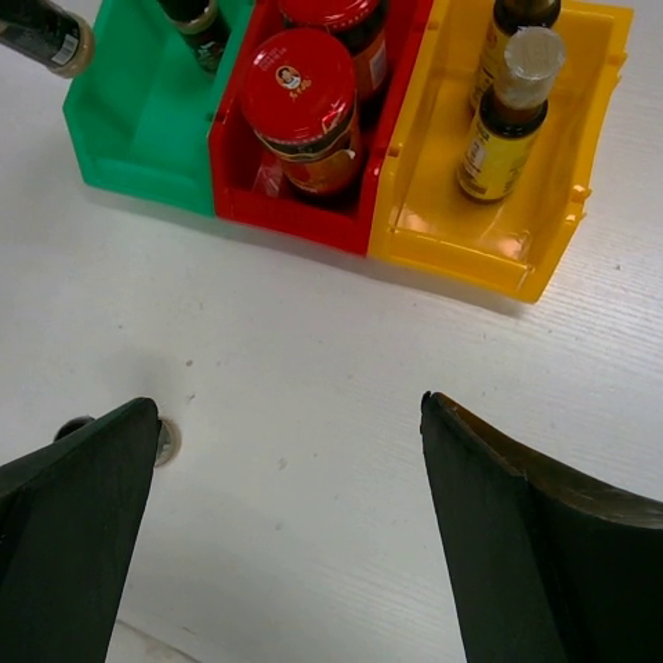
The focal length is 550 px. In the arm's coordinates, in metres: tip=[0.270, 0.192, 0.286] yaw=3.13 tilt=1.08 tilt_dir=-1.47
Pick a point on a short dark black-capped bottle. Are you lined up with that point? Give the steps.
Short dark black-capped bottle: pixel (199, 20)
Where the gripper would land if it went straight down: (377, 428)
Offset right in the picture ≈ -0.105 m
Offset up in the picture ≈ 0.285 m
Picture right, in the arm's axes = (cos(yaw), sin(yaw)) = (cos(3.13), sin(3.13)) = (-1.000, 0.012)
Picture up, in the arm's axes = (-sin(yaw), cos(yaw)) = (-0.012, -1.000)
Move = offset right × picture right + offset up × picture up = -0.105 × (-1.000, 0.012) + 0.285 × (-0.012, -1.000) = (0.102, -0.286) m
New position = tip + move = (0.270, 0.192) + (0.102, -0.286) = (0.372, -0.094) m
Length of the move = √(0.102² + (-0.286)²) = 0.304 m
Lined up (within 0.02 m)? 0.304 ≥ 0.02, so no
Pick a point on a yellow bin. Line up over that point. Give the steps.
Yellow bin: pixel (521, 227)
Where the gripper would land if it went straight down: (377, 428)
Offset right in the picture ≈ 0.109 m
Offset up in the picture ≈ 0.141 m
Picture right, in the arm's axes = (cos(yaw), sin(yaw)) = (cos(3.13), sin(3.13)) = (-1.000, 0.012)
Picture up, in the arm's axes = (-sin(yaw), cos(yaw)) = (-0.012, -1.000)
Move = offset right × picture right + offset up × picture up = 0.109 × (-1.000, 0.012) + 0.141 × (-0.012, -1.000) = (-0.111, -0.140) m
New position = tip + move = (0.270, 0.192) + (-0.111, -0.140) = (0.159, 0.052) m
Length of the move = √((-0.111)² + (-0.140)²) = 0.179 m
Lined up to begin with (within 0.02 m)? 0.179 ≥ 0.02, so no
